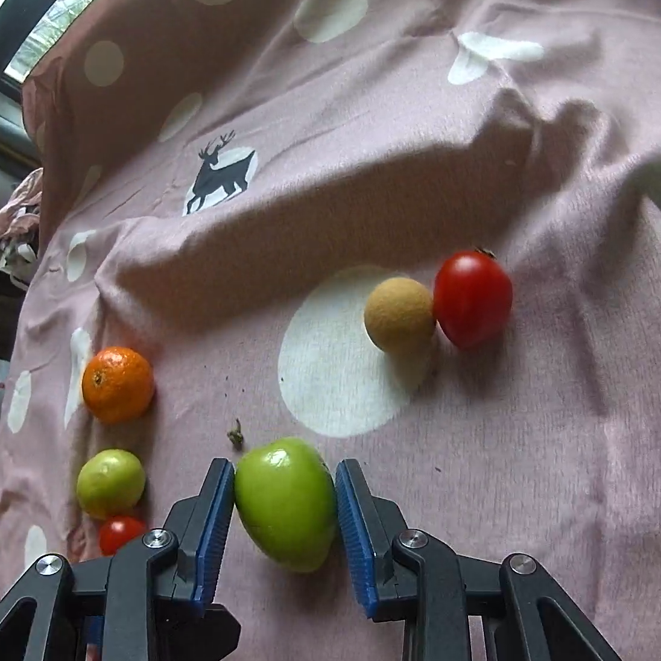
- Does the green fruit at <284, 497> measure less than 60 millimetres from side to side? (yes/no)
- yes
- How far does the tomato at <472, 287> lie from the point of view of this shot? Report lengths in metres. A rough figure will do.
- about 0.10 metres
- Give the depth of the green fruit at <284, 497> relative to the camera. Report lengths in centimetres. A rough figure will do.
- about 10 centimetres
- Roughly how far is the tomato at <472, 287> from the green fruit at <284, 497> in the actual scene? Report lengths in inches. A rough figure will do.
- about 3 inches
